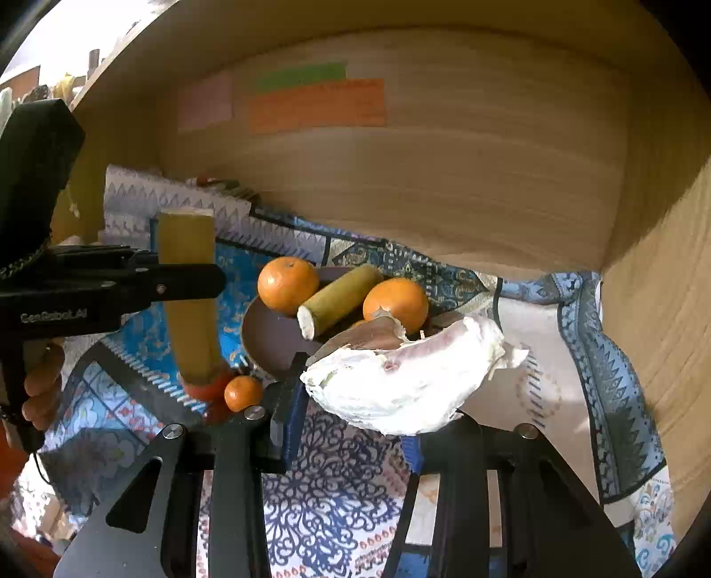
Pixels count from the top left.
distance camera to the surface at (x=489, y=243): 31cm.
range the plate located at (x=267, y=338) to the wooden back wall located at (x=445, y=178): 27cm.
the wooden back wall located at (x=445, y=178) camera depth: 29cm.
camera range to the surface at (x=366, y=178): 33cm.
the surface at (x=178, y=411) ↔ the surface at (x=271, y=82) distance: 41cm.
